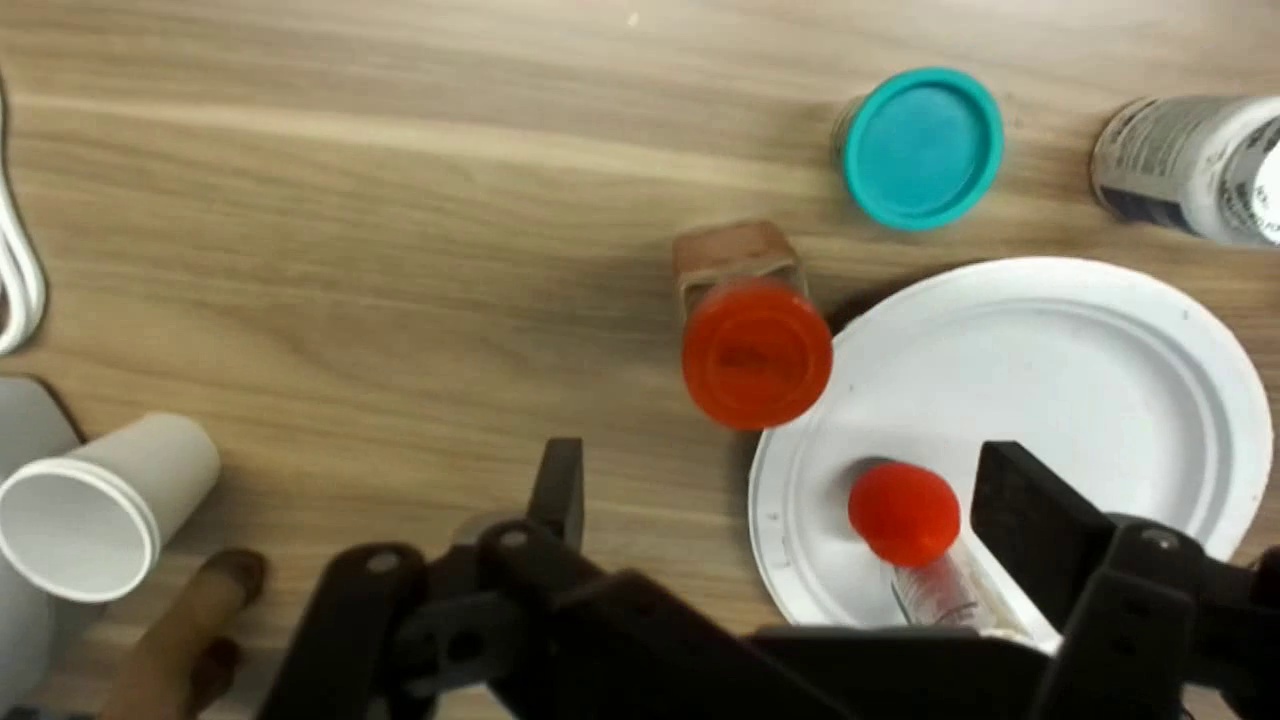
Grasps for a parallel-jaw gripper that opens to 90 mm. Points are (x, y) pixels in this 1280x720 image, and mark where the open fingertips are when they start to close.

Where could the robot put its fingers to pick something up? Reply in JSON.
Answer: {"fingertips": [[902, 34], [910, 243]]}

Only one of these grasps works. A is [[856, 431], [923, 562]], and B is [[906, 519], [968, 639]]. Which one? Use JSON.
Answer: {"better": "A", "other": "finger_hits_object"}

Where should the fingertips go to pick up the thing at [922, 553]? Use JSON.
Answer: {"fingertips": [[840, 533], [957, 469]]}

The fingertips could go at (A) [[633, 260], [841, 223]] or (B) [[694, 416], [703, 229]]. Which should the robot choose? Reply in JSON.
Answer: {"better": "B", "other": "slips"}

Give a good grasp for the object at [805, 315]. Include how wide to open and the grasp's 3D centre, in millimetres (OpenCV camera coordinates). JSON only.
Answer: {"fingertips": [[646, 341], [847, 313]], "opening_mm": 65, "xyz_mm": [33, -12, 238]}

